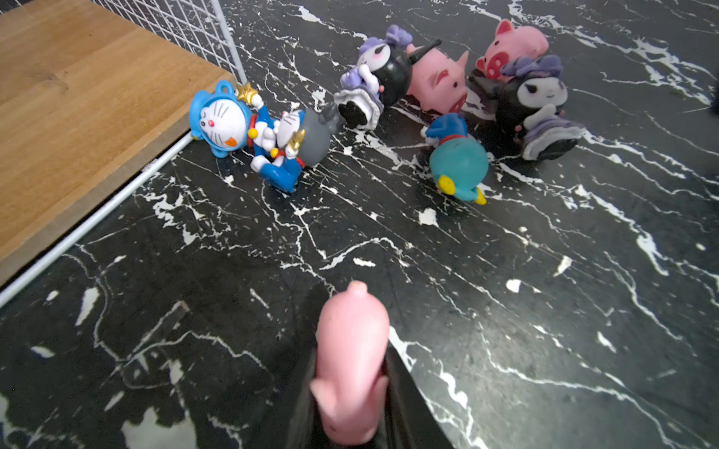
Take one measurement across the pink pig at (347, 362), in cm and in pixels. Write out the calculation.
Actual size ≈ 2.0 cm
Opposite edges: (317, 358), (380, 367)
Apparent size = sqrt((380 - 317)^2 + (367 - 358)^2) = 64 px
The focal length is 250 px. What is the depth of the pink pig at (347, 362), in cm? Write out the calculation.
Depth = focal length * actual size / apparent size = 250 * 2.0 / 64 = 7.8 cm
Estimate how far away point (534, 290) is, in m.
0.123
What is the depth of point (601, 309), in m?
0.120
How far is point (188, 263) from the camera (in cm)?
12.2
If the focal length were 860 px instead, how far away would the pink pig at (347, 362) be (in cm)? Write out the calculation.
Depth = focal length * actual size / apparent size = 860 * 2.0 / 64 = 26.9 cm
